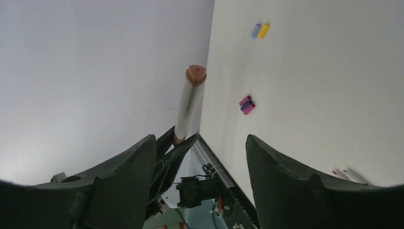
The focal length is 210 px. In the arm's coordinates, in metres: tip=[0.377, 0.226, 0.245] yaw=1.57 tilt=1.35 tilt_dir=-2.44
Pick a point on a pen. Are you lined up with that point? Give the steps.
Pen: pixel (188, 105)
Where the gripper would land if lowered straight down: (398, 125)
Gap right in the picture ≈ -0.008 m
Gap up in the picture ≈ 0.023 m
Picture right, in the arm's axes = (cos(yaw), sin(yaw)) = (cos(1.57), sin(1.57)) = (0.001, 1.000)
Picture up, in the arm's axes = (-sin(yaw), cos(yaw)) = (-1.000, 0.001)
Move = gap right × picture right + gap up × picture up = -0.008 × (0.001, 1.000) + 0.023 × (-1.000, 0.001) = (-0.023, -0.008) m
Target = tip + move = (0.377, 0.226) + (-0.023, -0.008) = (0.354, 0.218) m
Length of the move = √((-0.023)² + (-0.008)²) = 0.024 m
Lined up (within 0.02 m)? 0.024 ≥ 0.02, so no
